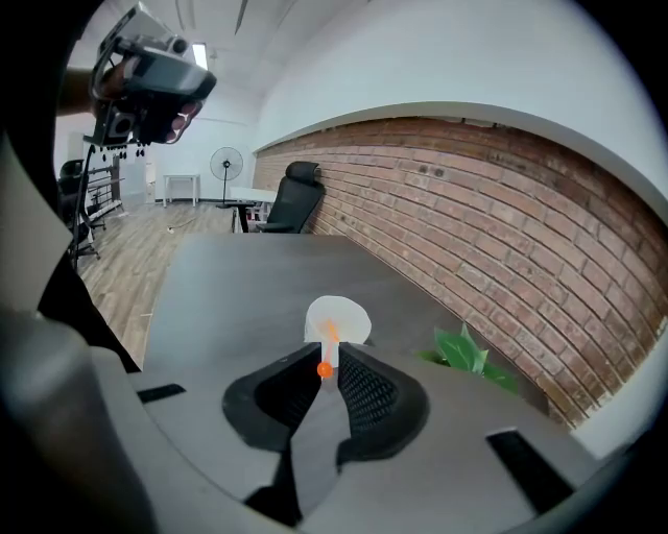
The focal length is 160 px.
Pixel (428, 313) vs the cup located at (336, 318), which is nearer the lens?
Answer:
The cup located at (336, 318).
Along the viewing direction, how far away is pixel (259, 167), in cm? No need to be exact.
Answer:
281 cm.
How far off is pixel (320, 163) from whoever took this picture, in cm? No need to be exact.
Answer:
108 cm.
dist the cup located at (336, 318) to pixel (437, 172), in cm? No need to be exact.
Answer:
64 cm.
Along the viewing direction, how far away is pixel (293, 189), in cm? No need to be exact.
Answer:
119 cm.
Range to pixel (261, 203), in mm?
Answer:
1367 mm.
